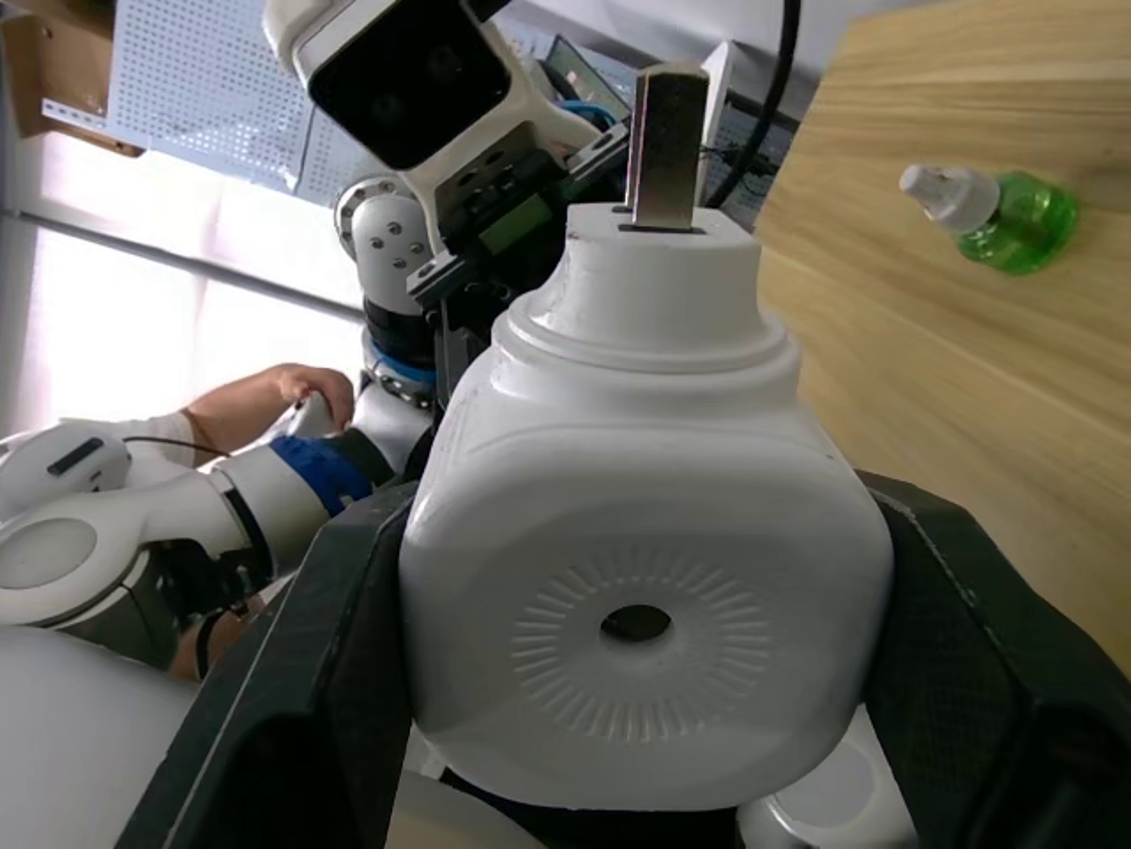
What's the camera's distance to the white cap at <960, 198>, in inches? In this image, the depth of the white cap at <960, 198> is roughly 13.2in.
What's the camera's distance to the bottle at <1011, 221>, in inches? In this image, the depth of the bottle at <1011, 221> is roughly 13.3in.
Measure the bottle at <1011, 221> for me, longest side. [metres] Judging from the image, the bottle at <1011, 221> is about 0.091m long.
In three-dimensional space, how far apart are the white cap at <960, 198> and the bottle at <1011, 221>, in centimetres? Going straight from the white cap at <960, 198> to the bottle at <1011, 221> covers 3.0cm.
